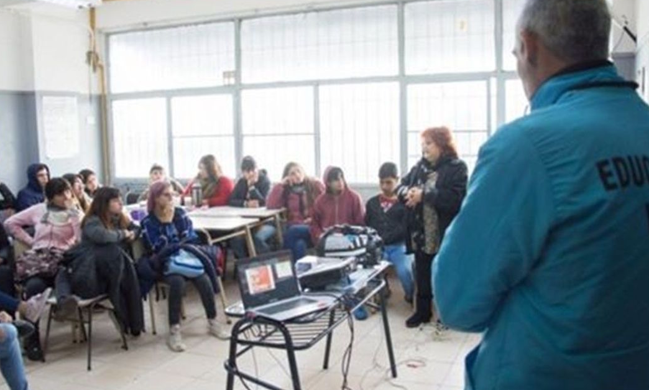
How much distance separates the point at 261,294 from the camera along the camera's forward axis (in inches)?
103

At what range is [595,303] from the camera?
922 millimetres

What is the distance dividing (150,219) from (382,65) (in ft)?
10.5

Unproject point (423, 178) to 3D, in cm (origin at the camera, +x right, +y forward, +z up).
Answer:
(72, 440, 12)

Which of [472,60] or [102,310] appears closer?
[102,310]

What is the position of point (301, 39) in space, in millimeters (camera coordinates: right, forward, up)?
(-254, 6822, 1745)

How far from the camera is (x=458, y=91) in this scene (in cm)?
622

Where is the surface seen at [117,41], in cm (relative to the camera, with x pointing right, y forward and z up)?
(-269, 794, 200)

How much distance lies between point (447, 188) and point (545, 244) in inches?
131

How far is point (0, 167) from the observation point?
22.3 ft

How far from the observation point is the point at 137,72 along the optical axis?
7886 mm

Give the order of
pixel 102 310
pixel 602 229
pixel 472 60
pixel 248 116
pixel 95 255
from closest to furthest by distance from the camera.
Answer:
pixel 602 229 < pixel 95 255 < pixel 102 310 < pixel 472 60 < pixel 248 116

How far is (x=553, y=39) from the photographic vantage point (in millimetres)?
1011

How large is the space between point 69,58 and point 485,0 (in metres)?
5.01

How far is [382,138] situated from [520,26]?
18.2 feet

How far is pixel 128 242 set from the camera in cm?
438

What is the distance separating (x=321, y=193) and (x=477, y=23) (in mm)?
2332

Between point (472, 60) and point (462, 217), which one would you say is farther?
point (472, 60)

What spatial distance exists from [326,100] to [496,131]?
5889 mm

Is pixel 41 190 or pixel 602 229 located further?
pixel 41 190

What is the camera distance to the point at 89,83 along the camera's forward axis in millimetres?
7868

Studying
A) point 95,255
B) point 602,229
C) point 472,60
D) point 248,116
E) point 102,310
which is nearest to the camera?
point 602,229

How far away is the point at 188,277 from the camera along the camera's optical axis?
4.26 meters
